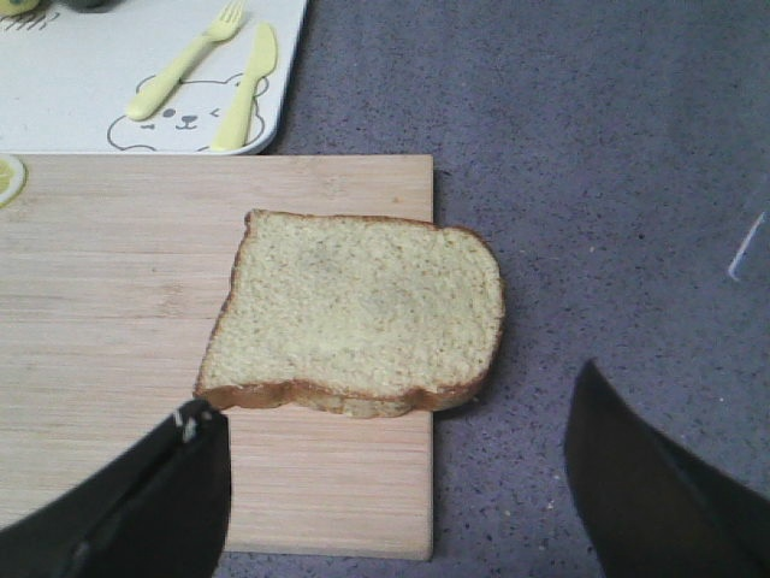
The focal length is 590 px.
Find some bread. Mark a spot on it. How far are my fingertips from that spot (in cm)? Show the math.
Where the fingertips would meet: pixel (396, 438), depth ≈ 11.7 cm
Bread: pixel (359, 313), depth ≈ 28.9 cm
Forward = object depth − fingertip depth = 28.9 − 11.7 = 17.2 cm
Right of the fingertips ≈ -1.4 cm
Down from the fingertips ≈ -1.3 cm
Total distance = √(forward² + right² + down²) = √(17.2² + (-1.4)² + (-1.3)²) = 17.3 cm
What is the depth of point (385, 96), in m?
0.451
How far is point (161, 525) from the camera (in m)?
0.087
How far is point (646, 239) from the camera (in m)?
0.351
